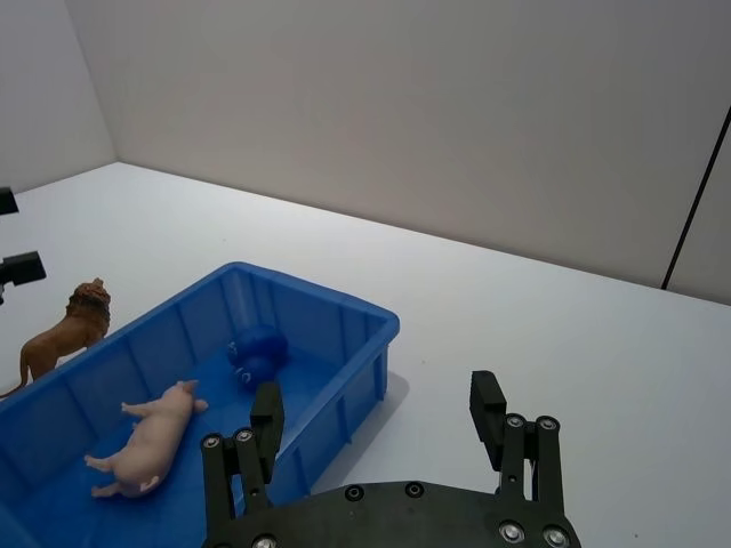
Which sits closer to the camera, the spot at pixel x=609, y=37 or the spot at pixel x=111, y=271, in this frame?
The spot at pixel x=609, y=37.
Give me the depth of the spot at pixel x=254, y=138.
686 mm.
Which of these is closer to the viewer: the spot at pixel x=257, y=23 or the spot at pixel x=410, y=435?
The spot at pixel x=410, y=435.
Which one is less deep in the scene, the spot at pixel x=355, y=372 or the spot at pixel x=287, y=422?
The spot at pixel x=355, y=372.
